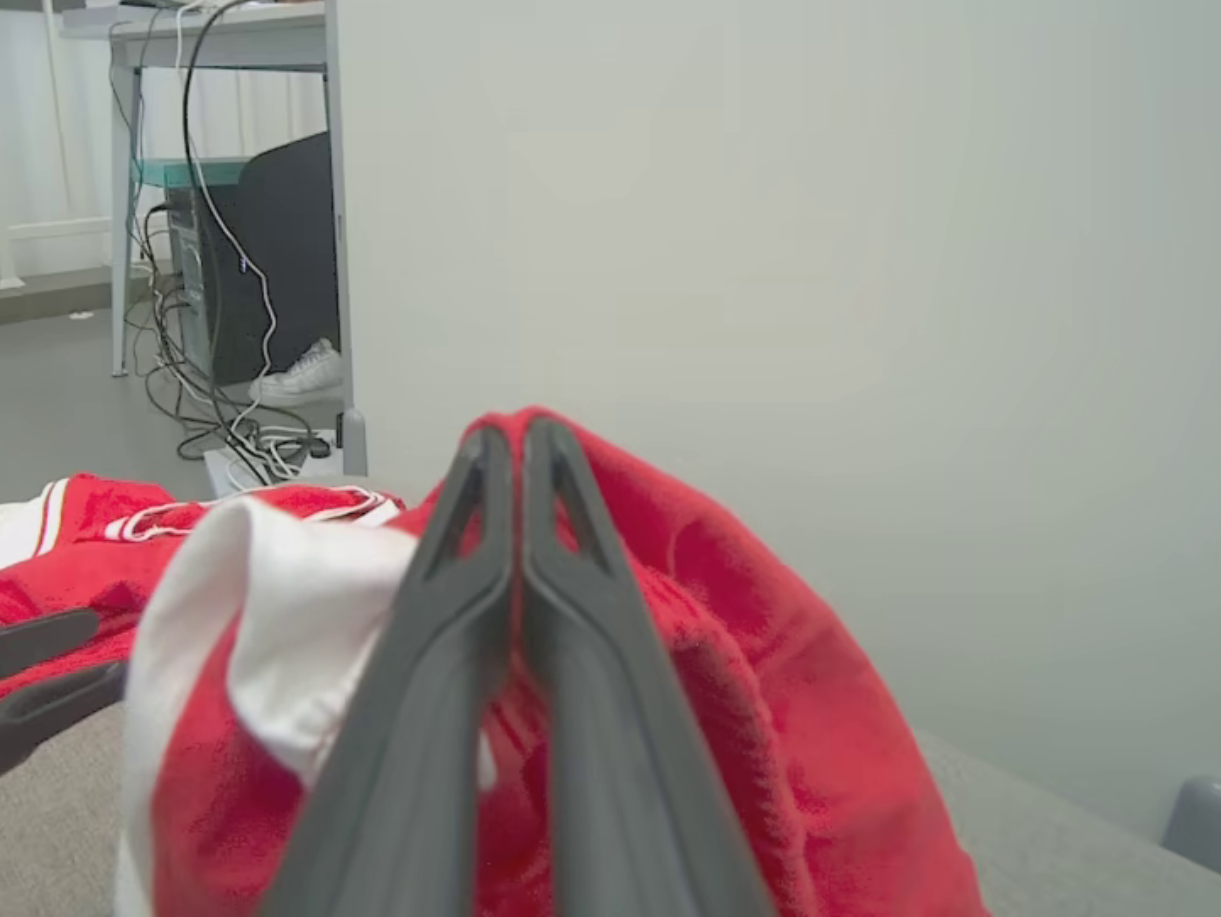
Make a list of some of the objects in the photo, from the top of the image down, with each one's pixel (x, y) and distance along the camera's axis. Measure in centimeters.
white desk: [288, 38]; 122.6 cm
white shoe: [318, 376]; 190.1 cm

